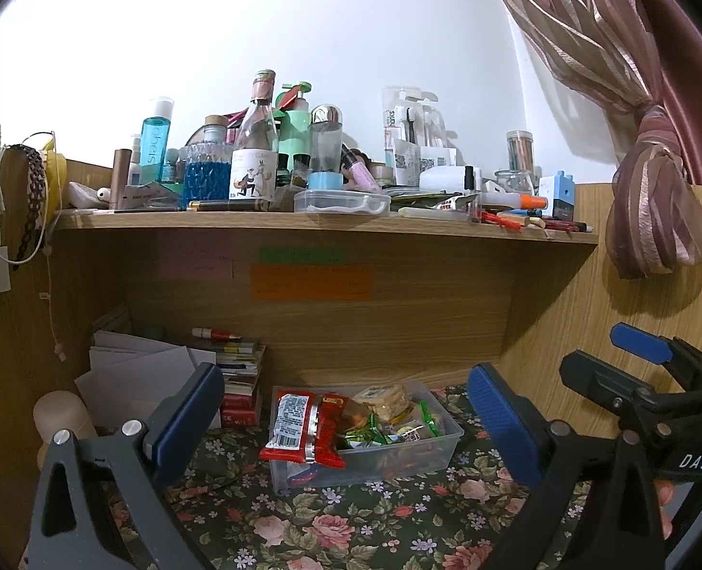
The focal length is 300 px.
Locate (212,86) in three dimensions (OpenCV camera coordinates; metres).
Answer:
(-0.245, -0.352, 0.393)

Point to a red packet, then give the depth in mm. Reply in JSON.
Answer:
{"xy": [299, 427], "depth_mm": 309}

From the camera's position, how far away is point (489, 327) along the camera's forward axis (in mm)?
577

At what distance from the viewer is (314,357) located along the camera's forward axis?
525mm

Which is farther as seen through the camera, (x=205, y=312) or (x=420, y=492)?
(x=205, y=312)

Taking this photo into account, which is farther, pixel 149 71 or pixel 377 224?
pixel 149 71

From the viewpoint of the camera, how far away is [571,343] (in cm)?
38.9

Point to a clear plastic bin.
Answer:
(443,444)

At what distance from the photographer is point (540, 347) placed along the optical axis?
18.36 inches

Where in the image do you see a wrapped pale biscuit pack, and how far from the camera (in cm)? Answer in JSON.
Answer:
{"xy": [387, 398], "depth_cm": 39.2}

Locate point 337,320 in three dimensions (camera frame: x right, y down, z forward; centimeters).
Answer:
(-2.4, 6.2, 51.7)

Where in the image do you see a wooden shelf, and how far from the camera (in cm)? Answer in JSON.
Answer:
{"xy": [327, 222], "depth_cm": 26.5}

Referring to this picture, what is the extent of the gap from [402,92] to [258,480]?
0.618 m

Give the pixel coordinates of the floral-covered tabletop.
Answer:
(347, 537)

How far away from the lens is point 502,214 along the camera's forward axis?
318 millimetres

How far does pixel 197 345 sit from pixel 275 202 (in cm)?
31.0

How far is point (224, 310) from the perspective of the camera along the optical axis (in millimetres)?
477

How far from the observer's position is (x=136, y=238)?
1.368 feet

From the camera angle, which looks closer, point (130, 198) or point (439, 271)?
point (130, 198)

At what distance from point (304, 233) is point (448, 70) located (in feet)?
1.469

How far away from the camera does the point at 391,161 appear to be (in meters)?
0.407

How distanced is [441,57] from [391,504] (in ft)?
2.518
